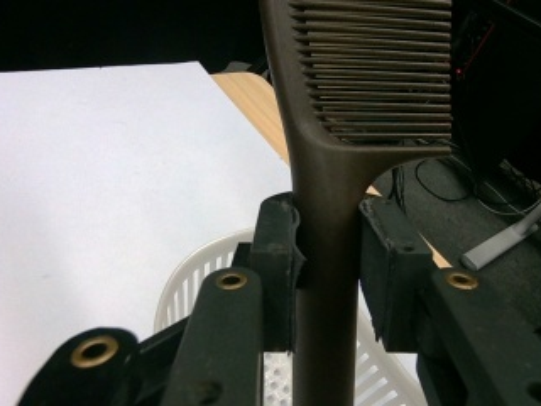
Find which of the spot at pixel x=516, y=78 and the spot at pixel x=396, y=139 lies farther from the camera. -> The spot at pixel x=516, y=78.
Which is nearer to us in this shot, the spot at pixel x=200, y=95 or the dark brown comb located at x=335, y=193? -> The dark brown comb located at x=335, y=193.
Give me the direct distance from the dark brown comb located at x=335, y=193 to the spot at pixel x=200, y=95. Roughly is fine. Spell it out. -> Thirty-eight centimetres.
